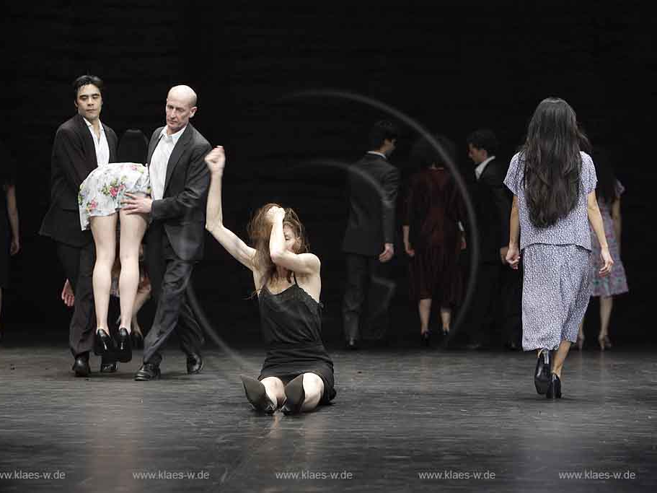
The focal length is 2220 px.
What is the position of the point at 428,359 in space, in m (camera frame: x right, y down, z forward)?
(0.62, 0.70, 13.81)

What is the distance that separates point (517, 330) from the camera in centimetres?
1494

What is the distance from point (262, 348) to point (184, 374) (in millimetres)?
2625

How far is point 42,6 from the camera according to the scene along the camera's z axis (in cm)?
1979

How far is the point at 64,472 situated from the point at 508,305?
8.37m

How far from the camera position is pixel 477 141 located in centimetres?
1522

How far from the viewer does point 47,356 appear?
46.2ft

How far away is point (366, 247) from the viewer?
15291 millimetres

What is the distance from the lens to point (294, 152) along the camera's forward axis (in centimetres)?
2030

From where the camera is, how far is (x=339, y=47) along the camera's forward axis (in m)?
20.0

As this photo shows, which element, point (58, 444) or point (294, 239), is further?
point (294, 239)

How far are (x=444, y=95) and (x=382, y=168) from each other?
16.1 ft

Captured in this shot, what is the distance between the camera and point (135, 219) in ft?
39.2

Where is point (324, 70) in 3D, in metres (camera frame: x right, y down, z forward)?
(-0.03, -1.58, 20.01)

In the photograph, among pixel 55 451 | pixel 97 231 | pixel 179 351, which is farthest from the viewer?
pixel 179 351

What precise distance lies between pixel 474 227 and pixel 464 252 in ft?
4.36

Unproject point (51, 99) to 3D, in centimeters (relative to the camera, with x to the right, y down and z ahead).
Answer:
(-247, -131, 1978)

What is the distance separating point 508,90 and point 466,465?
1279 centimetres

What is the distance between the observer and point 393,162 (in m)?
20.1

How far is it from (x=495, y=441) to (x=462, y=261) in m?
9.97

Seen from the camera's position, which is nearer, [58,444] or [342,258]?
[58,444]

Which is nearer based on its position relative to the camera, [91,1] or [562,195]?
[562,195]

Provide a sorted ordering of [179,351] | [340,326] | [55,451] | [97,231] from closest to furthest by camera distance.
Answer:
[55,451], [97,231], [179,351], [340,326]
